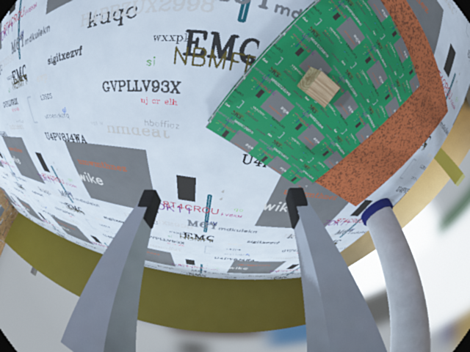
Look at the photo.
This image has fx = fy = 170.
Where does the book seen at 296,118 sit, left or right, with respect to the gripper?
right
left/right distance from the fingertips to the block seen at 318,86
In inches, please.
3.1 inches to the right
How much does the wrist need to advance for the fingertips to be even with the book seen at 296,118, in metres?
about 0.096 metres
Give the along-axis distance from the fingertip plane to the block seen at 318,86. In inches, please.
about 2.8 inches
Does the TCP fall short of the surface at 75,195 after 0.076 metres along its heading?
yep
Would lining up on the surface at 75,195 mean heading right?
nope
